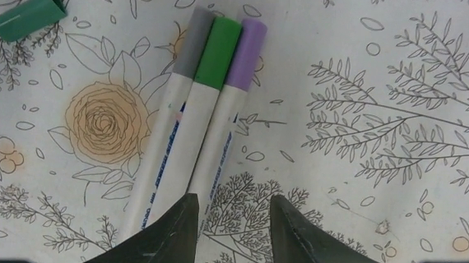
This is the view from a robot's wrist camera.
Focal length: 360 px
Operator: How far in the gripper's pointing direction does the white pen at 180,80 lie beyond the fingertips? Round it.
Robot: 2 inches forward.
Operator: How far in the gripper's pointing direction does the grey cap at 202,16 lie beyond the fingertips? Round it.
Robot: 3 inches forward.
Operator: How far in the gripper's pointing direction does the green cap at 219,51 lie beyond the fingertips? Round it.
Robot: 2 inches forward.
Operator: How far in the gripper's pointing direction does the purple cap at 241,72 lie beyond the fingertips? Round it.
Robot: 2 inches forward.
Operator: does the gripper's pointing line pass within 0.8 inches of the white pen at 180,80
True or false?
Robot: false
Operator: Relative to my gripper, is the grey cap at 202,16 on the left or the right?
Robot: Left, as far as I can tell.
